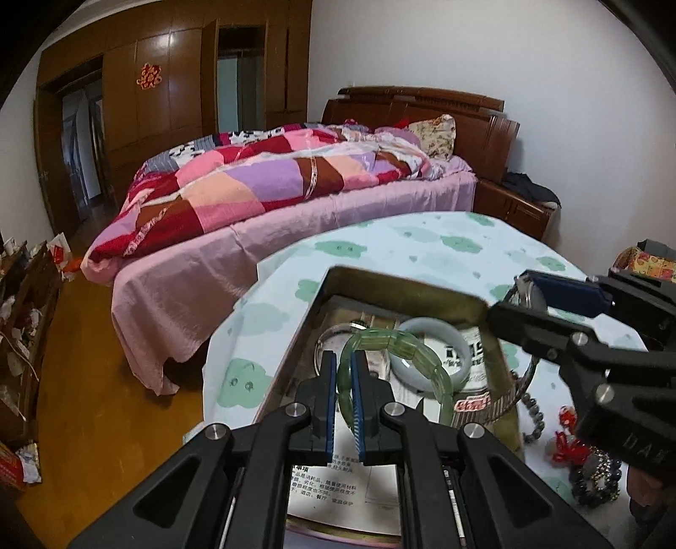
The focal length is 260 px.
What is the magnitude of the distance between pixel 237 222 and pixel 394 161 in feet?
2.842

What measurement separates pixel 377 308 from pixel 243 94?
3.932 m

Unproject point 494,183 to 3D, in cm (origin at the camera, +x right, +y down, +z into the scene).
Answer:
(100.4, -70.1, 138.0)

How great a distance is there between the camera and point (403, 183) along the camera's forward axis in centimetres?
114.2

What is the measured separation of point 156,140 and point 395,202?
9.057 feet

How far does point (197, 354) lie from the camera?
875 mm

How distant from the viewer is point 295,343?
0.160 metres

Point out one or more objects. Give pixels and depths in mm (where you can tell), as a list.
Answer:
- green segmented bangle (393, 337)
- metal tin (404, 291): 228 mm
- white jade bangle (436, 333)

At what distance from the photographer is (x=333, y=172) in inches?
36.58

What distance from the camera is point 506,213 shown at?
1.321 m

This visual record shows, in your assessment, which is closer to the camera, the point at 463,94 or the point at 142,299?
the point at 142,299

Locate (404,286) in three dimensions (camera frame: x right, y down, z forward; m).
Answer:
(0.056, -0.004, 0.225)

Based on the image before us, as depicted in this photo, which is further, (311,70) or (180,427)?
(311,70)

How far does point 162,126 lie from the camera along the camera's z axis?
1.920 m

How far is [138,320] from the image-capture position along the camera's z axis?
1.878 ft

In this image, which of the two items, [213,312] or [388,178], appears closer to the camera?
[213,312]

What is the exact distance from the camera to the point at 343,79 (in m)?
2.256

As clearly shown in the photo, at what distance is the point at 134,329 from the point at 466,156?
6.593ft
